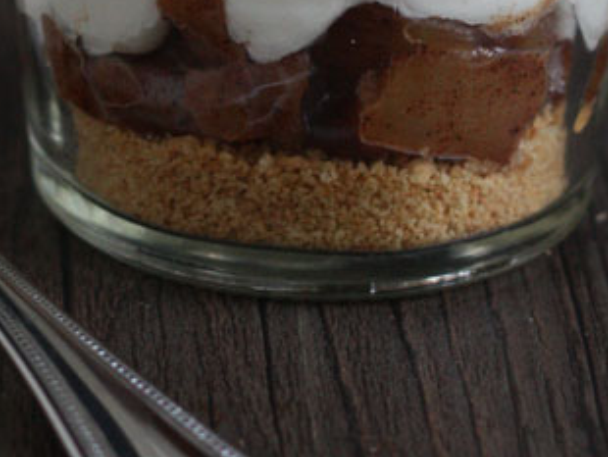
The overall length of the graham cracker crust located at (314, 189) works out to 4.8 cm.
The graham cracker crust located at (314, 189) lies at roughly 38.0 cm from the camera.
